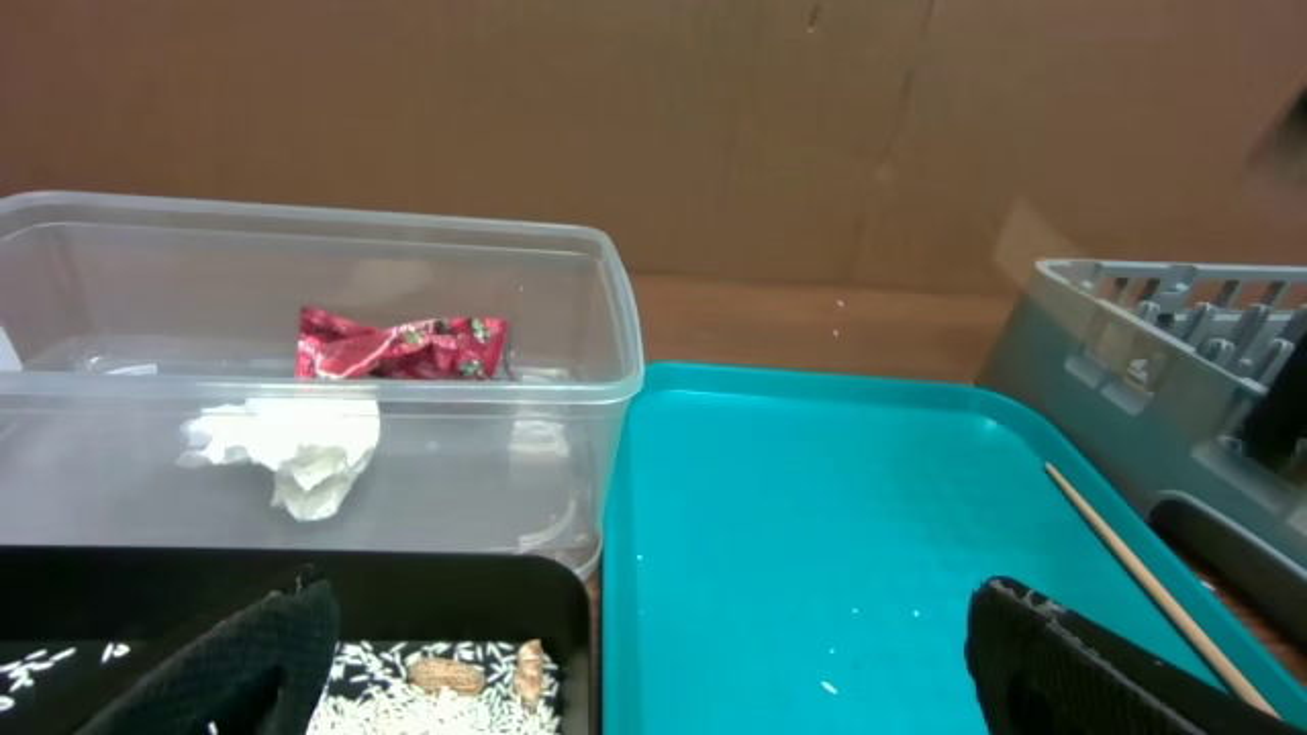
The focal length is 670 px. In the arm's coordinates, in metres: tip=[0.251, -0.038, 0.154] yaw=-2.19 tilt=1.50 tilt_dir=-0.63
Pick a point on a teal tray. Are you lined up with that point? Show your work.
Teal tray: at (828, 499)
Where the gripper would land if lowered vertically: below the image
Gap right in the image ≈ 0.122 m
Gap up in the image ≈ 0.221 m
Image right, in the arm's axes = (cos(yaw), sin(yaw)) = (cos(-2.19), sin(-2.19)) = (-0.580, -0.814)
Image up, in the arm's axes = (-sin(yaw), cos(yaw)) = (0.814, -0.580)
Move = gap right × image right + gap up × image up = 0.122 × (-0.580, -0.814) + 0.221 × (0.814, -0.580) = (0.109, -0.227) m
Target = tip + move = (0.251, -0.038) + (0.109, -0.227) = (0.360, -0.265) m
Length of the move = √(0.109² + (-0.227)²) = 0.252 m
Lined up (within 0.02 m)? 0.252 ≥ 0.02, so no
